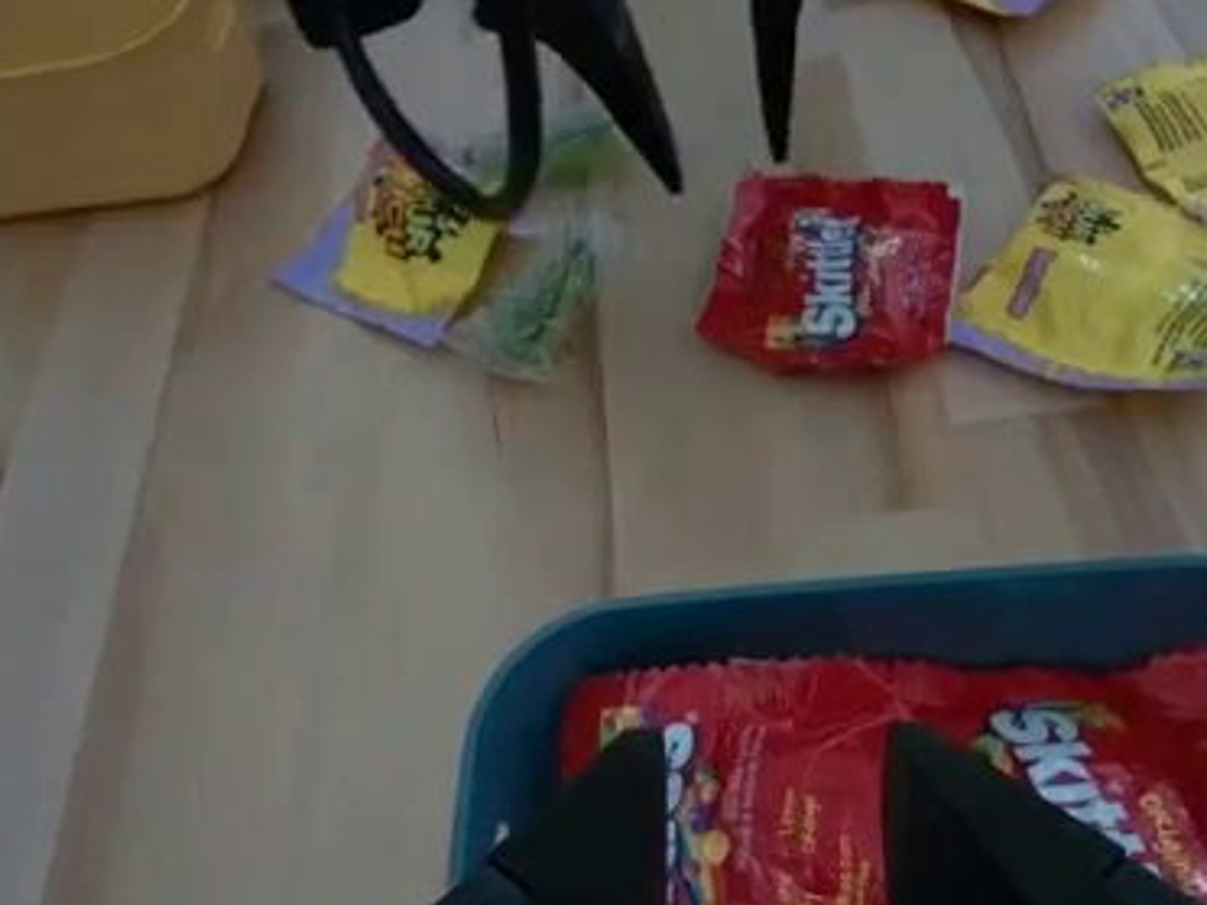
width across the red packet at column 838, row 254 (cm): 6.7
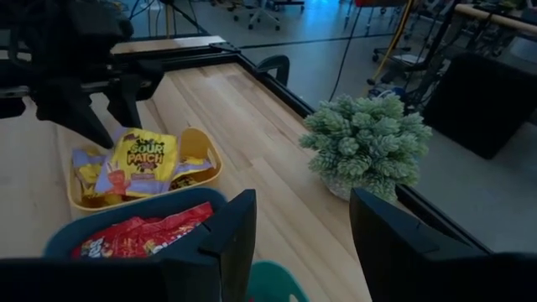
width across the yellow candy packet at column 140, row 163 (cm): 7.4
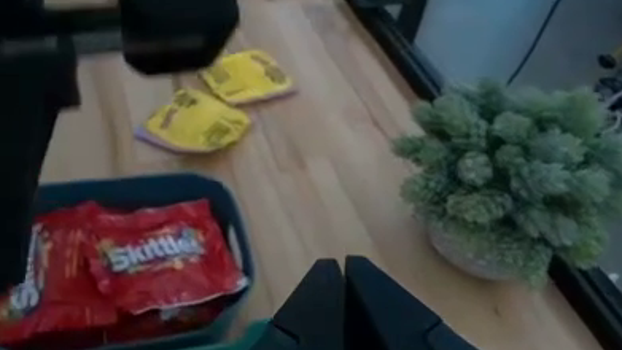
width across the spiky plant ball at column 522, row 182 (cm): 13.4
